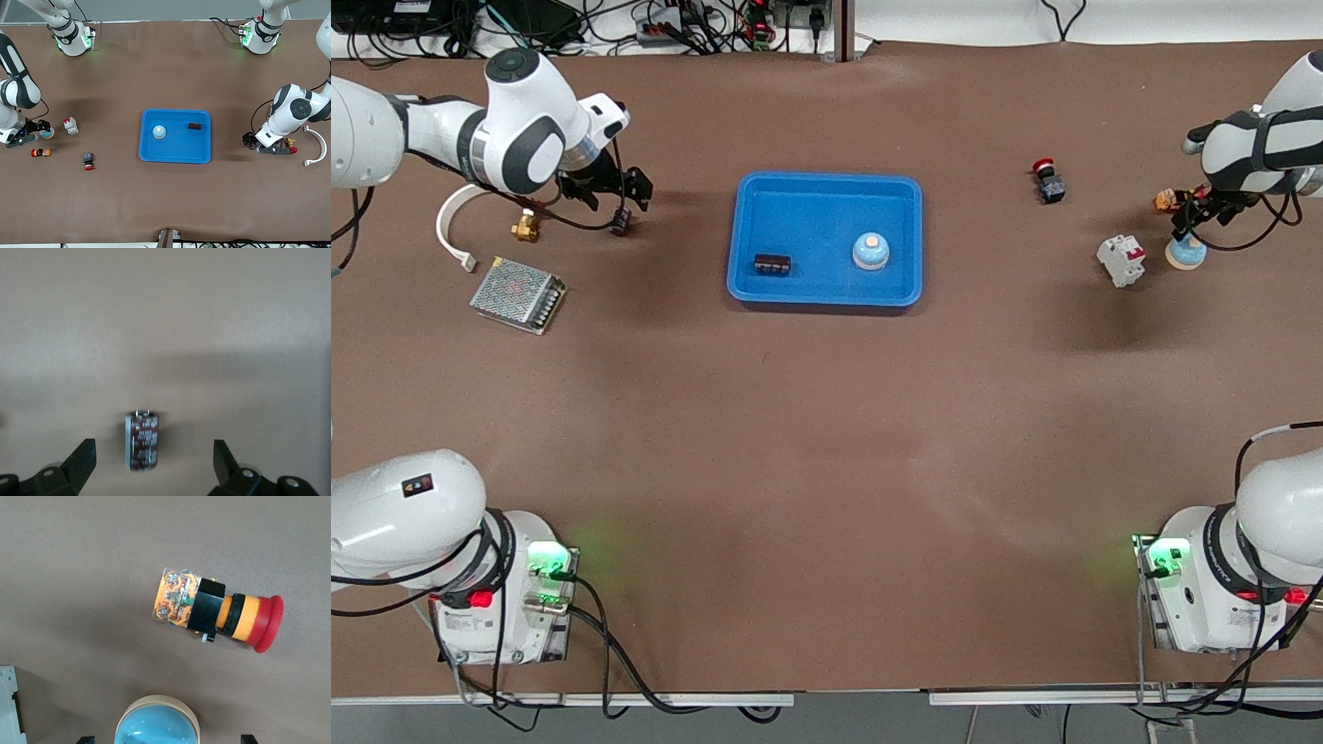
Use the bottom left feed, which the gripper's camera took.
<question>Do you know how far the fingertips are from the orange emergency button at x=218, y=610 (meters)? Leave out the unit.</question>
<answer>0.091</answer>
